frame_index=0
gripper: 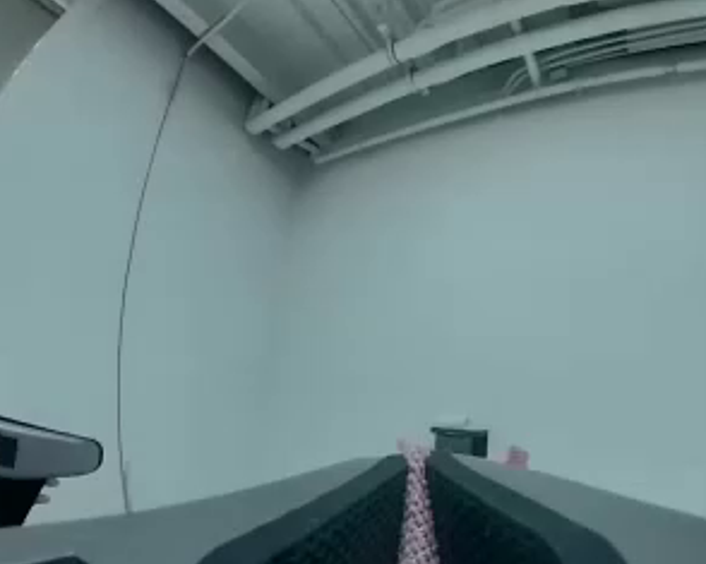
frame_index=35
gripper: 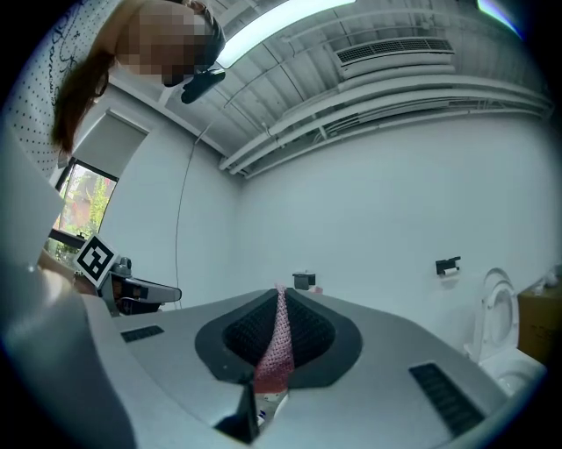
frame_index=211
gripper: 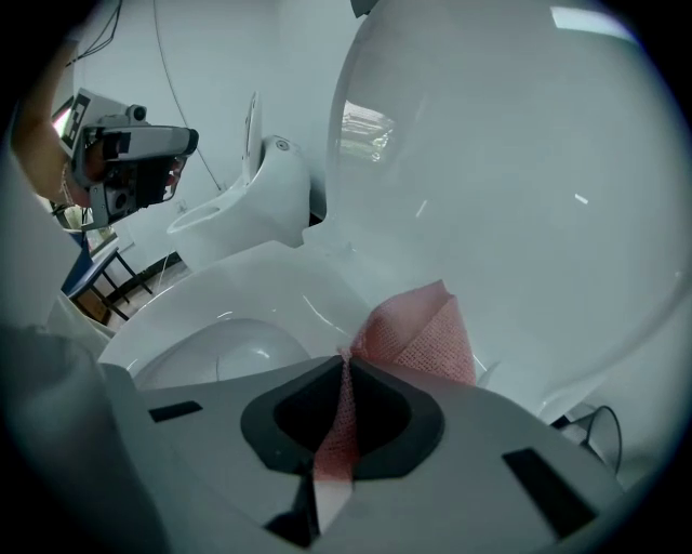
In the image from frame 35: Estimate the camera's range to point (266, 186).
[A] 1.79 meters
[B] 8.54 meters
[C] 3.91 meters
[A]
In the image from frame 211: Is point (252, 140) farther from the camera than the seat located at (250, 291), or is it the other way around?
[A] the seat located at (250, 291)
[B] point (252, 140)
[B]
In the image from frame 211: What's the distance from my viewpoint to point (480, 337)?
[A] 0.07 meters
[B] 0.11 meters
[B]
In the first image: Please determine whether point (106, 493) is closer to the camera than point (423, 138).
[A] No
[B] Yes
[B]
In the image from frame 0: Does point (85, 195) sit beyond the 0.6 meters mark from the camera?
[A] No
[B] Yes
[B]
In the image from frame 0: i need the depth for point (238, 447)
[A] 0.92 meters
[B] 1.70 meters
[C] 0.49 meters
[B]
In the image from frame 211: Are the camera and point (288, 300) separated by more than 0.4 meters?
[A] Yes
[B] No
[B]
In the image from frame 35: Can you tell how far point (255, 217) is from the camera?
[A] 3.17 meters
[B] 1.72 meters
[B]
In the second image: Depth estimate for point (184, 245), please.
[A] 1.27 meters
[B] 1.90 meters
[A]
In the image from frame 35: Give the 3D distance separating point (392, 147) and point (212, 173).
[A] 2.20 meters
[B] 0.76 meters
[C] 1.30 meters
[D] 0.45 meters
[A]
